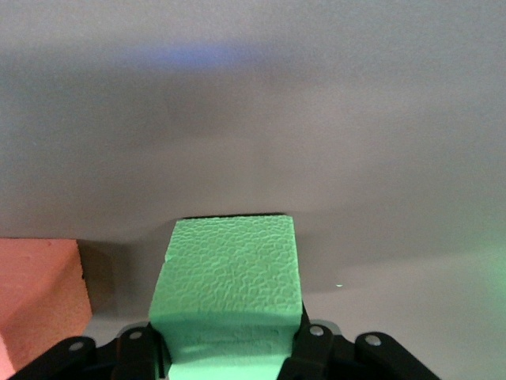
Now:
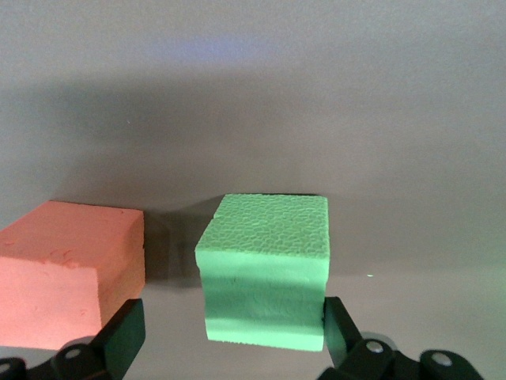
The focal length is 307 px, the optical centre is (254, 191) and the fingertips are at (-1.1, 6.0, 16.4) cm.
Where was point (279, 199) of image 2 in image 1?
[239, 223]
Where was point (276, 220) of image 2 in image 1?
[238, 255]
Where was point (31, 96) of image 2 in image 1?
out of view
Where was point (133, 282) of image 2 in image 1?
[71, 320]
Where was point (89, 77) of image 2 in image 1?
out of view
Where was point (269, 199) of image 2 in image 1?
[228, 225]
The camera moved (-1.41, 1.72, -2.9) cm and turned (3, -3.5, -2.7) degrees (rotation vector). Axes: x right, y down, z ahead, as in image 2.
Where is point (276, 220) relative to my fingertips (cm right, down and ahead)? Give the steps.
Same point in image 1: (238, 255)
Lens distortion: small
Corrected for the turn = (238, 255) rotated by (-3, 3.5, 2.7) degrees = (253, 271)
Shift in y = 271 - 220 = 51 px
Pixels from centre = 271 - 191 = 80 px
Depth = (focal length * move down - pixels from centre * move ahead) / shift = (307 * 1.72 - 80 * (-2.9)) / 51 = (528.04 - (-232)) / 51 = 760.04 / 51 = 14.9 cm
Right of the camera = (x - centre x) * depth / focal length = (276 - 254) * 14.9 / 307 = 1.1 cm
Down from the camera = (y - centre y) * depth / focal length = (220 - 191) * 14.9 / 307 = 1.4 cm
From the fingertips = (right, down, depth) - fingertips = (1.1, 1.4, 14.9) - (-1.1, 6.0, 16.4) = (2.2, -4.6, -1.5) cm
Between the fingers? no
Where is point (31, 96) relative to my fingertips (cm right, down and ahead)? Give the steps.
Same point in image 1: out of view, so can't triangulate
Depth by eye: about 16.0 cm
Right of the camera: about -11.8 cm
Down from the camera: about -5.0 cm
From the fingertips = (right, down, depth) - fingertips = (-11.8, -5.0, 16.0) - (-1.1, 6.0, 16.4) = (-10.7, -11.0, -0.4) cm
Between the fingers? no
